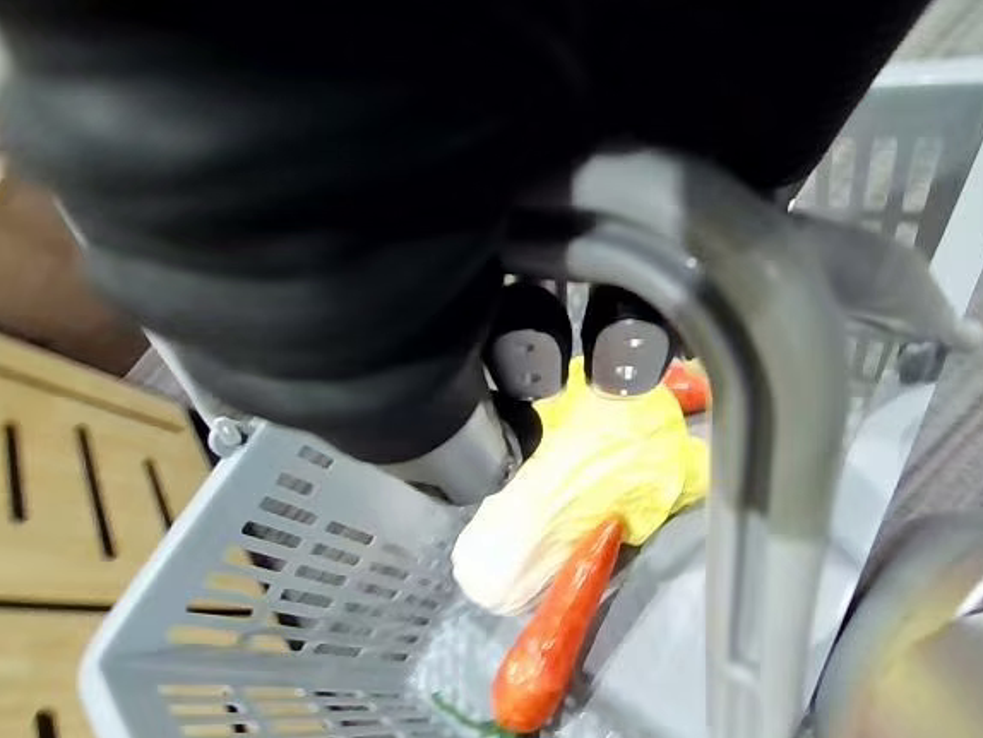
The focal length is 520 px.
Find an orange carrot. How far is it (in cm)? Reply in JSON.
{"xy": [538, 663], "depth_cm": 30.9}
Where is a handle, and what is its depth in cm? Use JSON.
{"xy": [672, 233], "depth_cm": 6.4}
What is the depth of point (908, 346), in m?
0.161
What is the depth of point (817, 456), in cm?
7.1
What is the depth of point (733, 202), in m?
0.060
